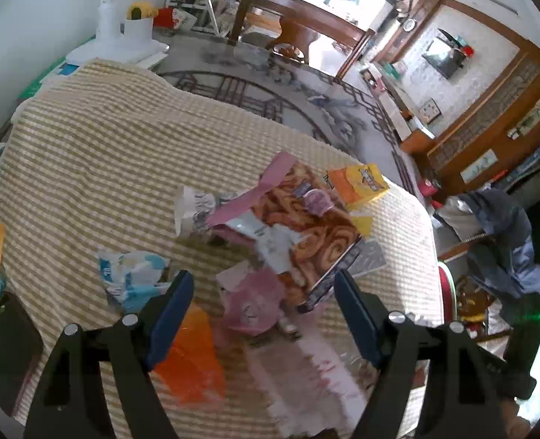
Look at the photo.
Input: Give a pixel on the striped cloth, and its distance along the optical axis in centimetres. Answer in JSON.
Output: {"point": [100, 159], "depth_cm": 21.4}
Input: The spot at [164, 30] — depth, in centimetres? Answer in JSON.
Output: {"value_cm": 42.2}
